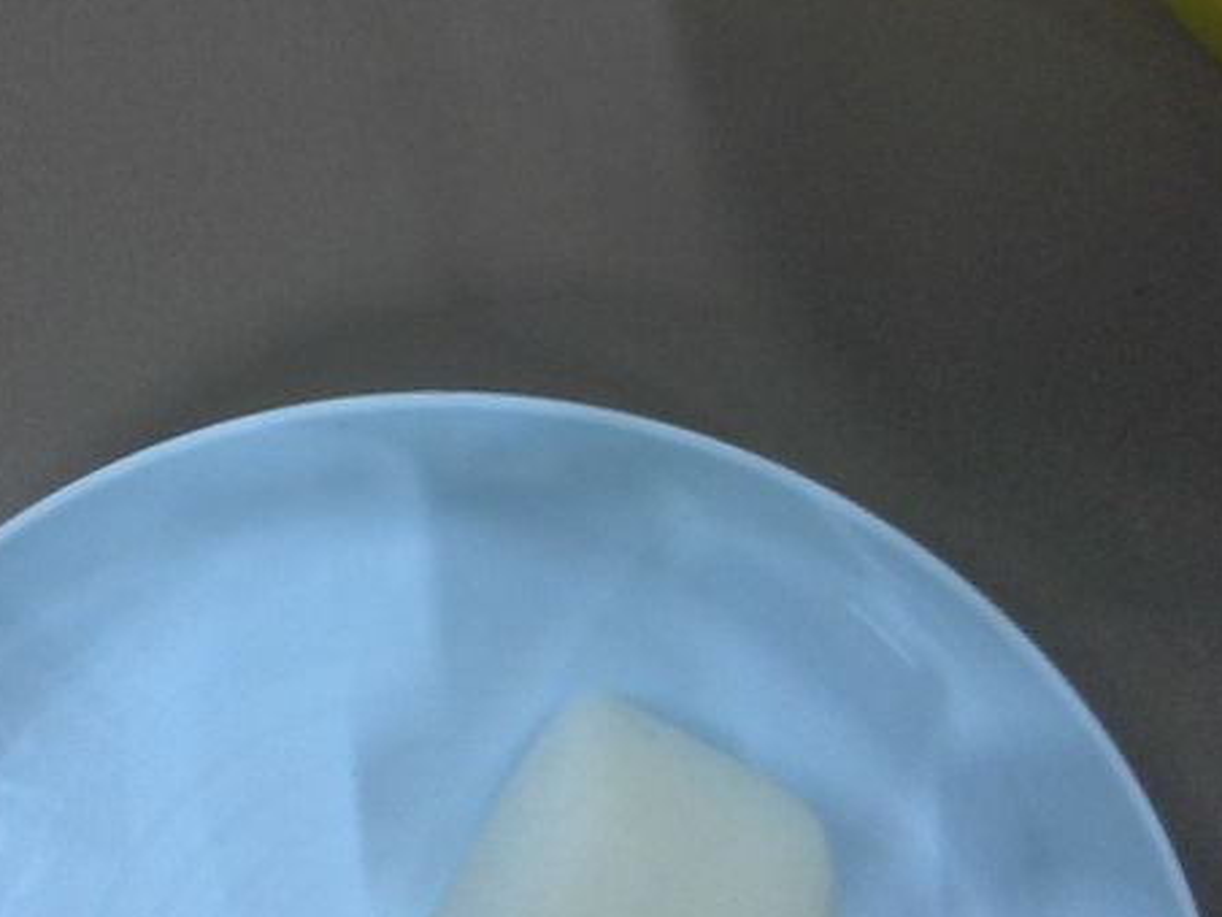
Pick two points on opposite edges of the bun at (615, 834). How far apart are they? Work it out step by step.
Physical size: about 3.9 cm
Edge pixels: (485, 834), (823, 834)
Size in pixels = 823 - 485 = 338 px
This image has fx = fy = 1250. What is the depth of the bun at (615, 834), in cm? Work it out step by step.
Distance = focal length * physical size / size in pixels = 1250 * 3.9 / 338 = 14.4 cm
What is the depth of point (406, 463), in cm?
15.4
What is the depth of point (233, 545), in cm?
16.0
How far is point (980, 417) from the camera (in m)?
0.162
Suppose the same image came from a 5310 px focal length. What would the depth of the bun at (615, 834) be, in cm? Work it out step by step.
Distance = focal length * physical size / size in pixels = 5310 * 3.9 / 338 = 61.3 cm
